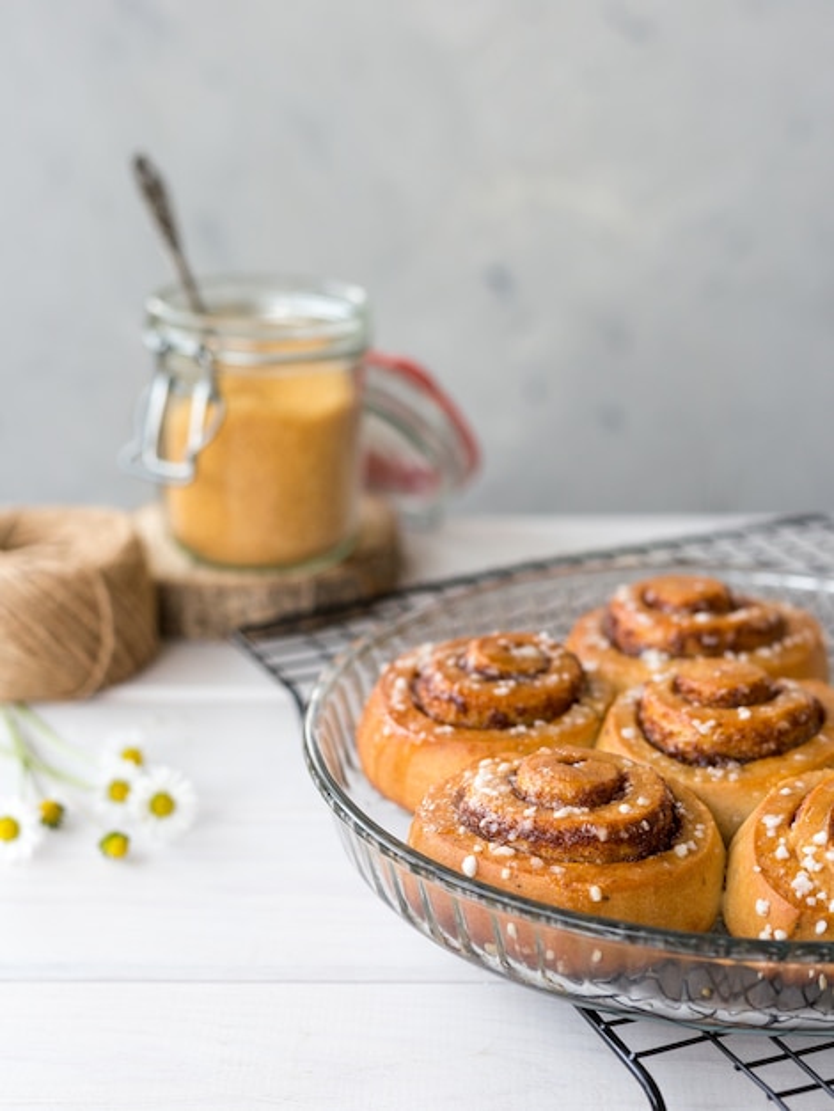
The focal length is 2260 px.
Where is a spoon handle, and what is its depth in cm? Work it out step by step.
Position in the image: (167, 226)
Opposite edges: (139, 155), (203, 313)
Size in the image = sqrt((203 - 139)^2 + (313 - 155)^2) = 170 px
Physical size: about 6.7 cm
Distance = focal length * physical size / size in the image = 2260 * 6.7 / 170 = 89.1 cm
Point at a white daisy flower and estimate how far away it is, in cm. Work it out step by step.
Position in the image: (164, 803)
Opposite edges: (157, 767), (169, 840)
Size in the image = sqrt((169 - 157)^2 + (840 - 767)^2) = 74 px
Physical size: about 2.4 cm
Distance = focal length * physical size / size in the image = 2260 * 2.4 / 74 = 73.3 cm
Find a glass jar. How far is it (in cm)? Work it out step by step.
Position in the image: (286, 423)
Opposite edges: (151, 384), (471, 472)
Size in the image = sqrt((471 - 151)^2 + (472 - 384)^2) = 332 px
Physical size: about 12.9 cm
Distance = focal length * physical size / size in the image = 2260 * 12.9 / 332 = 87.8 cm
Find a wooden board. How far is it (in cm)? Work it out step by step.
Position in the image: (263, 590)
Opposite edges: (158, 591), (398, 563)
Size in the image = sqrt((398 - 158)^2 + (591 - 563)^2) = 242 px
Physical size: about 9.5 cm
Distance = focal length * physical size / size in the image = 2260 * 9.5 / 242 = 88.7 cm
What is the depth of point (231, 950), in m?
0.691
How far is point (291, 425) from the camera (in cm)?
86.6
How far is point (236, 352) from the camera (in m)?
0.856
